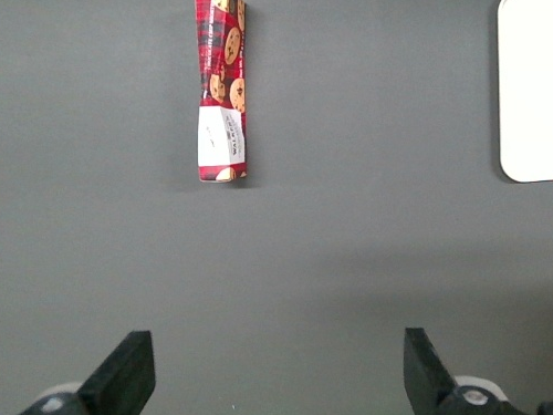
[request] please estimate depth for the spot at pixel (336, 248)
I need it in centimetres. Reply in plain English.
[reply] That's 62.0 cm.
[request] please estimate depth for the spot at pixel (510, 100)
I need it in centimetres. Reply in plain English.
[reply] That's 56.6 cm.
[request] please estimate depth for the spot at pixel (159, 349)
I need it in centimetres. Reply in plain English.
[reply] That's 66.9 cm.
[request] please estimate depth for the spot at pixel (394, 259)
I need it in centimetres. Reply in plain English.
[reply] That's 61.6 cm.
